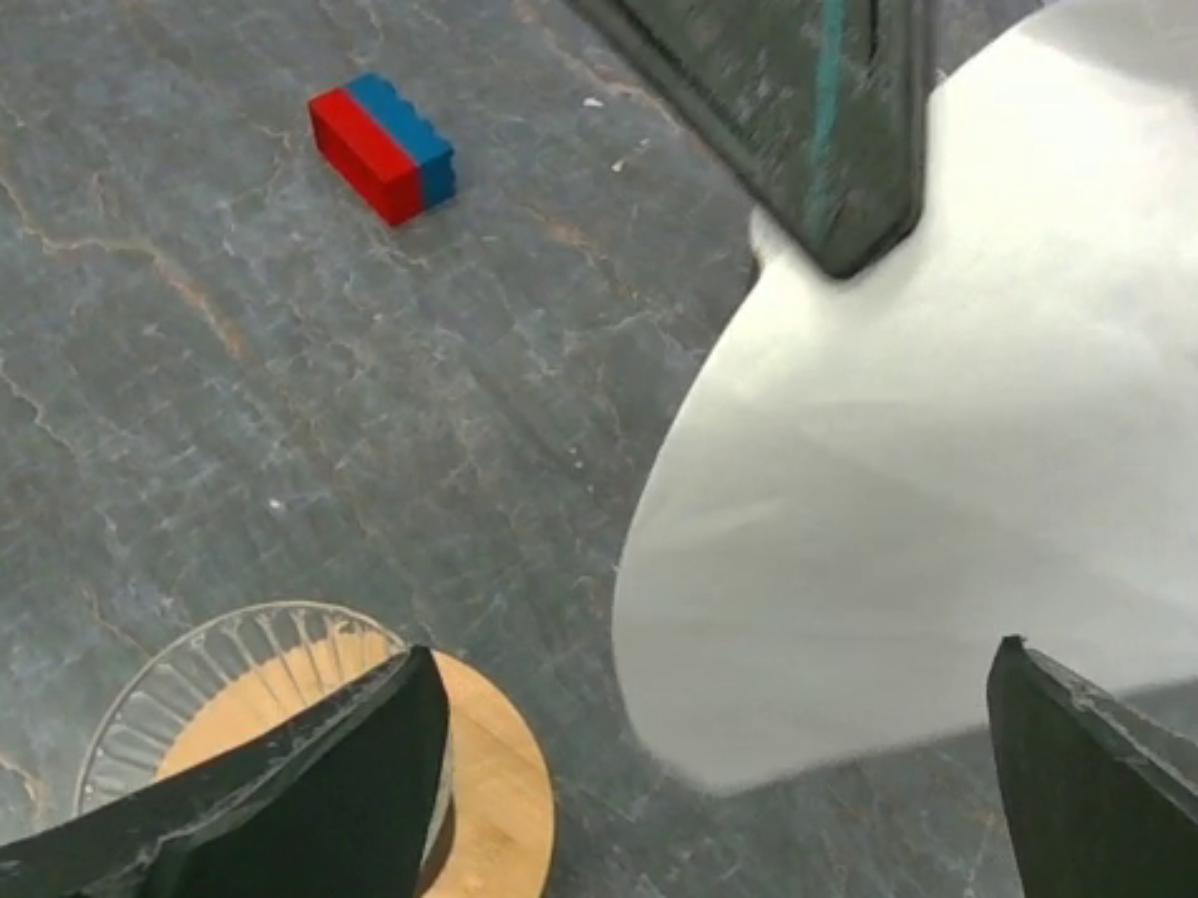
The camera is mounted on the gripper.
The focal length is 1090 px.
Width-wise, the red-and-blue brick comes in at 4.8 centimeters.
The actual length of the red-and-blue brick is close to 7.3 centimeters.
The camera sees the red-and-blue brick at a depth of 52.2 centimeters.
